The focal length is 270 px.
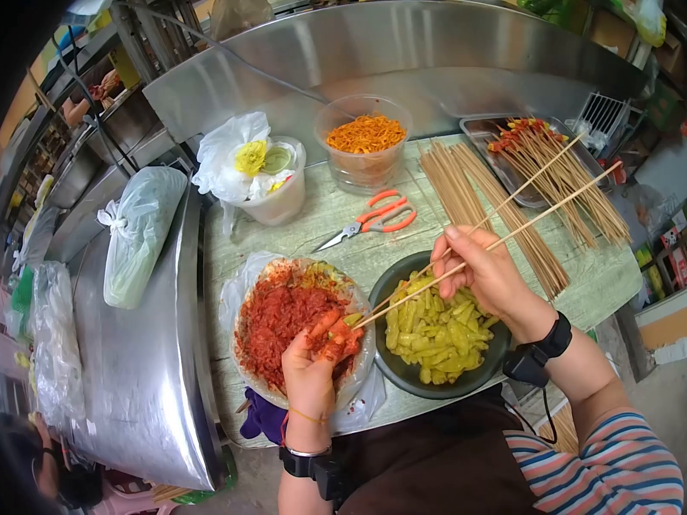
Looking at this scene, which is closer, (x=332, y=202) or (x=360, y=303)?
(x=360, y=303)

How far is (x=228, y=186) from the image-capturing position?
390mm

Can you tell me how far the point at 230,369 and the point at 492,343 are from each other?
43.9 cm

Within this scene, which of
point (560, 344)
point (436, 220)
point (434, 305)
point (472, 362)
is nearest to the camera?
point (560, 344)

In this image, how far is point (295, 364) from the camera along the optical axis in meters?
0.285

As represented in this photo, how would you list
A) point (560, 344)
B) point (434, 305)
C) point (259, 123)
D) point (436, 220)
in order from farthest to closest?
point (436, 220), point (259, 123), point (434, 305), point (560, 344)

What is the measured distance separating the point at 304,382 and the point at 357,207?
34.7 cm

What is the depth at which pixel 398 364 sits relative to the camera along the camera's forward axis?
1.184 ft

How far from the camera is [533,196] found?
46.8 cm

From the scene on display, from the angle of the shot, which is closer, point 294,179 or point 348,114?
point 294,179

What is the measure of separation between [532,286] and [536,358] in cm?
21.6

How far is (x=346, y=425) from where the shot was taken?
12.73 inches

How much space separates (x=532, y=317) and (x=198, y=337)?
48.9 centimetres

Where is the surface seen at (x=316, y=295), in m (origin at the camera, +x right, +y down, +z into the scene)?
(-0.041, 0.057, 0.394)

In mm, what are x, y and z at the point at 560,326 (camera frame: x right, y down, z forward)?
(235, 73, 209)

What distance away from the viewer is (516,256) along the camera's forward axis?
0.415 meters

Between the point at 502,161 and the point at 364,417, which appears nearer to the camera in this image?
the point at 364,417

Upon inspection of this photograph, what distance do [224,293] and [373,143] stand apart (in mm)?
361

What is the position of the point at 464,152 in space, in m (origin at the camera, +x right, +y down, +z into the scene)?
(0.273, -0.249, 0.531)

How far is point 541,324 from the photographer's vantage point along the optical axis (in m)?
0.218

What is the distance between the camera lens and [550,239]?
1.379 feet

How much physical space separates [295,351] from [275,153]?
380 mm

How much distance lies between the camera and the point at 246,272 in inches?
17.61
